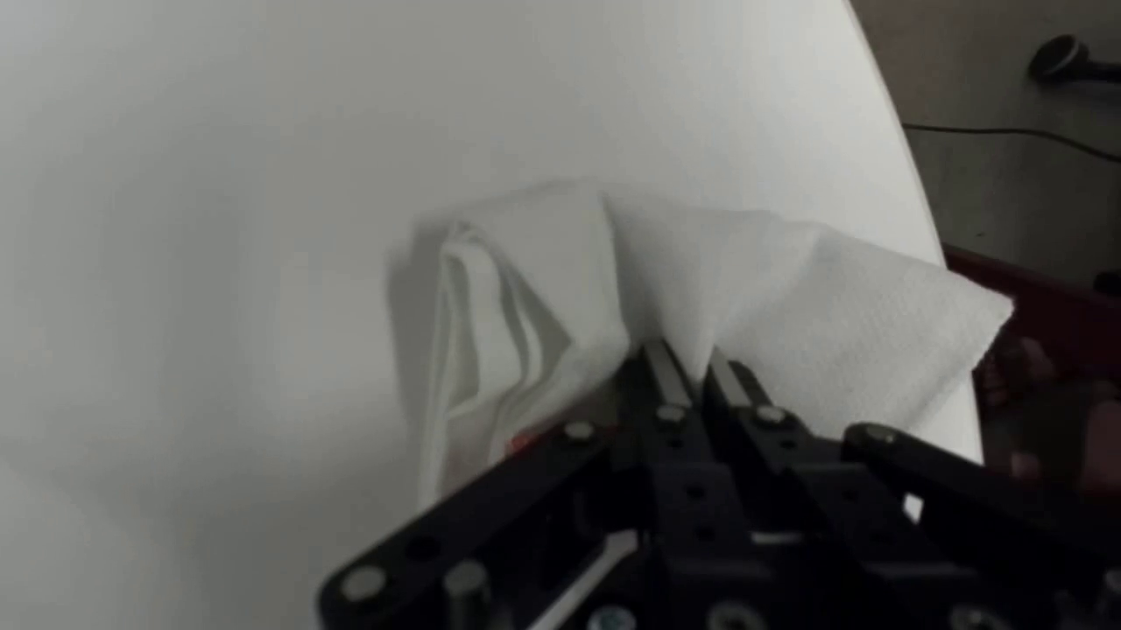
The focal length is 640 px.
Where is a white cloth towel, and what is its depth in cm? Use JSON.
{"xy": [589, 268], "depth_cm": 15.9}
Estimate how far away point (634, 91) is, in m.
0.157
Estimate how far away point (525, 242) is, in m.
0.155
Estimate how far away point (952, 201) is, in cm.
106.8
